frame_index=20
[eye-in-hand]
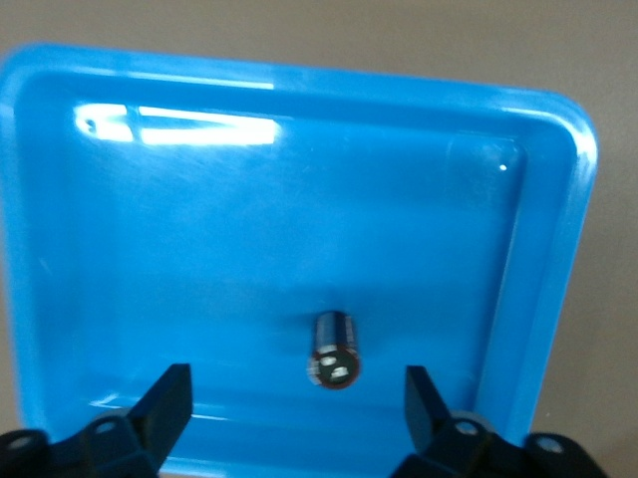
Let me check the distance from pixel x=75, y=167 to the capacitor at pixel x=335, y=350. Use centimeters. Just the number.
19.6
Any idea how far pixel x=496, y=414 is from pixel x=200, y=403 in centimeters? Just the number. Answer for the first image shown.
20.8
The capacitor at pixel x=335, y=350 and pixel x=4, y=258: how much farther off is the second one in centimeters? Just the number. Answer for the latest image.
3.5
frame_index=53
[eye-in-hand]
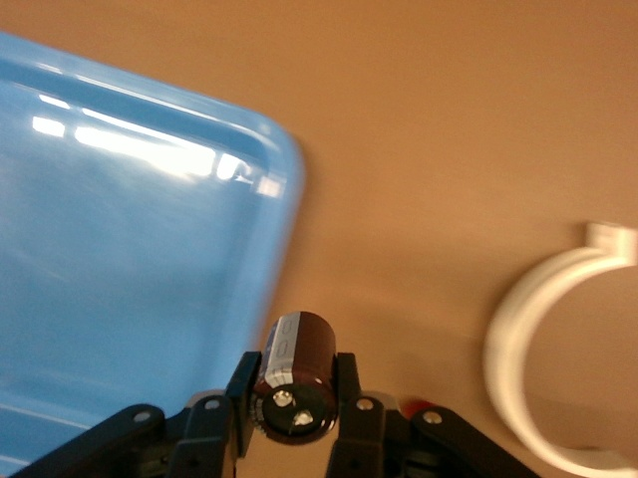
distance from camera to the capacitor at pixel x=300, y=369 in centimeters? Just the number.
12.1
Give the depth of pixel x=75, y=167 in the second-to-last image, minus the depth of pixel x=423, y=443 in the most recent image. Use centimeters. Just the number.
13.6
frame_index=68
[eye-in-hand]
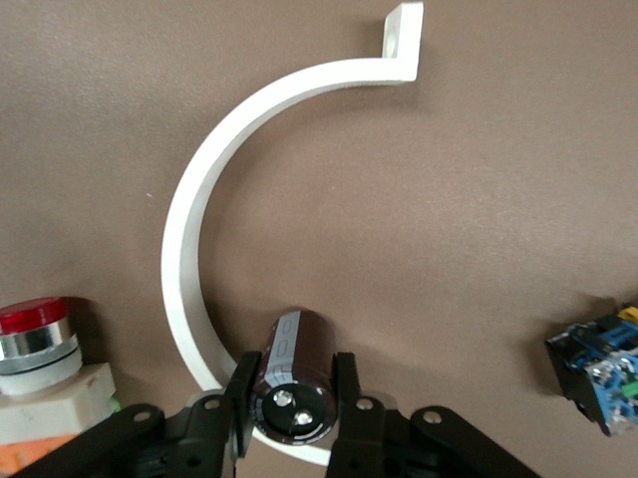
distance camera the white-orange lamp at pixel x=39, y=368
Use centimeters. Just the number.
14.2
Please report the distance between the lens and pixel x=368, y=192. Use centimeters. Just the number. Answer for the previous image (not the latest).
26.3
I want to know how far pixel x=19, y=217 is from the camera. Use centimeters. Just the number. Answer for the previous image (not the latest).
25.3
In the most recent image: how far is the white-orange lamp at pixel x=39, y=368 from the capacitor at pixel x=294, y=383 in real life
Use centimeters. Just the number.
9.9
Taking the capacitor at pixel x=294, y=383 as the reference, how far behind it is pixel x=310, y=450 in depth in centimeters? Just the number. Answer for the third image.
3.9
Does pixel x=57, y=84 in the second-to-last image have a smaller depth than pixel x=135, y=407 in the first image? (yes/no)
no
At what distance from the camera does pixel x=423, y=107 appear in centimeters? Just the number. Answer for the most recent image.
15.5
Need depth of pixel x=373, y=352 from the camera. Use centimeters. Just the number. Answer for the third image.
17.2
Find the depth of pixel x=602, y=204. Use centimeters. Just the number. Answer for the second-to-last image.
27.0
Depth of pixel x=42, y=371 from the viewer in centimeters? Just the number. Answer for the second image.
26.5
